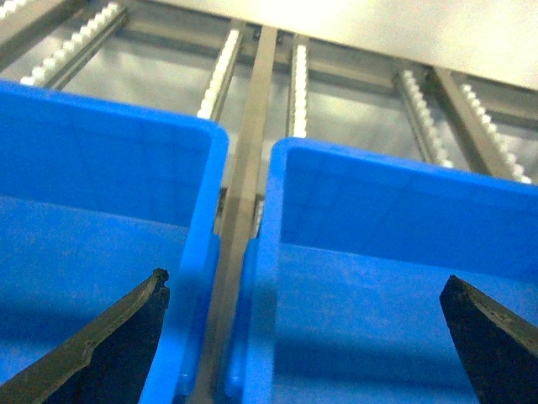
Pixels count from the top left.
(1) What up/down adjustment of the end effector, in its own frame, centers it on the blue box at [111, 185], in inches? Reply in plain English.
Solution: The up/down offset of the blue box at [111, 185] from the tool axis, in the end effector's frame, is 3.4 inches down.
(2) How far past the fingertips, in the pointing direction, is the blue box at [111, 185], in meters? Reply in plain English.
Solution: Ignoring sideways offset, the blue box at [111, 185] is ahead of the fingertips along the tool axis by 0.244 meters.
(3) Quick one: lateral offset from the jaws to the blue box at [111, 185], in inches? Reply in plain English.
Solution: Taken left-right from the claw, the blue box at [111, 185] is located 7.4 inches left.
